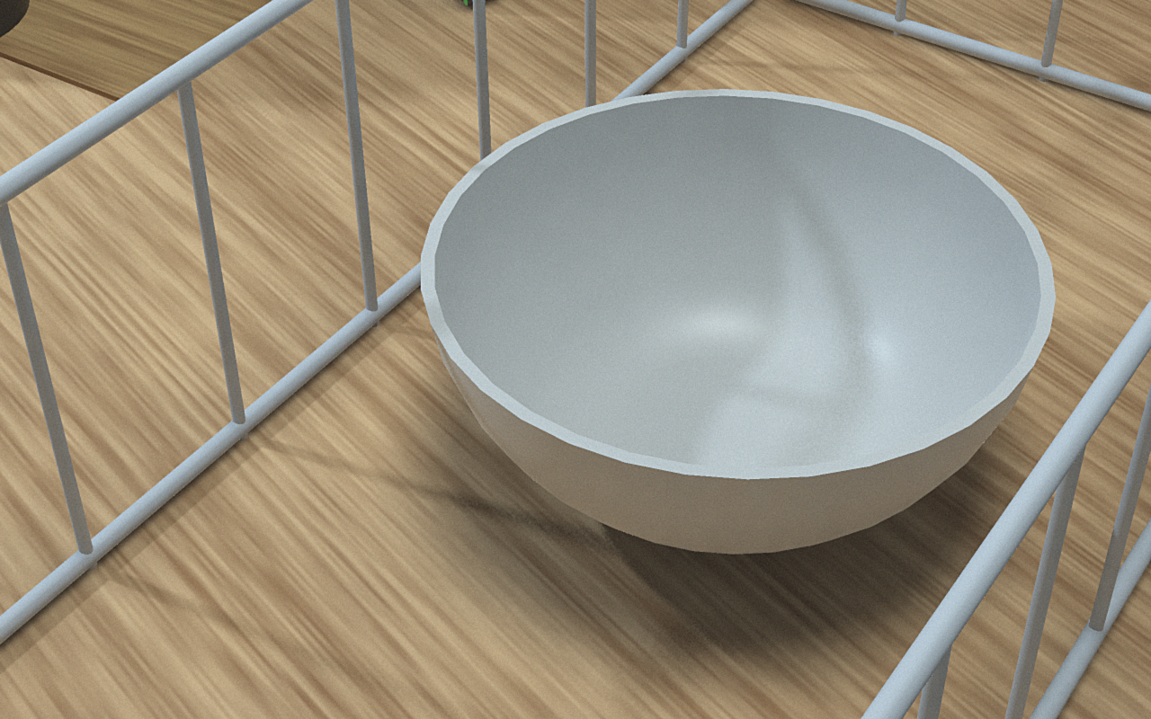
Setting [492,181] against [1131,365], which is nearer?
[1131,365]

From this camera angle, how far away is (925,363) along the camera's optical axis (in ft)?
1.44

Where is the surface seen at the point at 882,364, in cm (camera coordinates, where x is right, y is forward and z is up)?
(7.3, 44.7, -0.1)

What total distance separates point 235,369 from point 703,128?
127 mm

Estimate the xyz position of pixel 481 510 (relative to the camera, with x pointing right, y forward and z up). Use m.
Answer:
(-0.021, 0.425, -0.034)

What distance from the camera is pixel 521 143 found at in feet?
1.44

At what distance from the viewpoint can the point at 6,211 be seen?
35.0 cm

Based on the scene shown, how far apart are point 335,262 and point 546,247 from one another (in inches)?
2.77

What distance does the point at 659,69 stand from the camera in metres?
0.56

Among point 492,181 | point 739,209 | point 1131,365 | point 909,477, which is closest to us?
point 1131,365

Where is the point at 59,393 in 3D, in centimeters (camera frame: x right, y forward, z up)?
(-12.5, 45.6, -0.8)

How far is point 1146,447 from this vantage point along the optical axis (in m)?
0.36

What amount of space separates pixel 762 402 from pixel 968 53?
0.577 ft

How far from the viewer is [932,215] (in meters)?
0.44

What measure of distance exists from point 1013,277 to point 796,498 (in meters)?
0.09

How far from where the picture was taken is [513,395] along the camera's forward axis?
0.43m

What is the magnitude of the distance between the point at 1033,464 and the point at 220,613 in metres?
0.19

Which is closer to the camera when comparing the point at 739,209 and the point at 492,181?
the point at 492,181

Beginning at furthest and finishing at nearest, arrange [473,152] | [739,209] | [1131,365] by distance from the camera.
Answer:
[473,152]
[739,209]
[1131,365]

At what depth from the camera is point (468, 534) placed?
1.376 ft

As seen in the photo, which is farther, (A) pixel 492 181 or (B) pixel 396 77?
(B) pixel 396 77

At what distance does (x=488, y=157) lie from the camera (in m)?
0.44

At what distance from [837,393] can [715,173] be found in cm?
6.3
